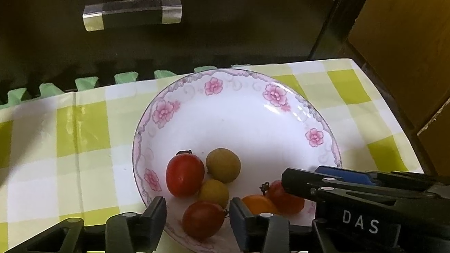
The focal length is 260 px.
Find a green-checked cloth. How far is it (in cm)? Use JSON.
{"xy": [58, 156], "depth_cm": 21.6}
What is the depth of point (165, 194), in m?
0.196
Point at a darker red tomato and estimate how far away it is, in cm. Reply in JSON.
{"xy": [185, 168], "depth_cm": 19.2}
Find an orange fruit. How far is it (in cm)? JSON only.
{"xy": [258, 204], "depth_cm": 18.0}
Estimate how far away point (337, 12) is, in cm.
24.8
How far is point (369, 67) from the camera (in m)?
0.691
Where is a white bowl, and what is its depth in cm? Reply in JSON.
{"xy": [241, 111], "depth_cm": 25.4}
